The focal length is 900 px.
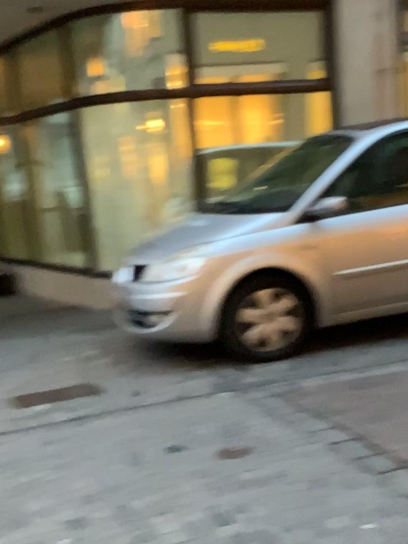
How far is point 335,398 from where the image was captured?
4.84m

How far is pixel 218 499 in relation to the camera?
142 inches

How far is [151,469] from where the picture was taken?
404 centimetres

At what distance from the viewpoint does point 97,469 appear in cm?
411
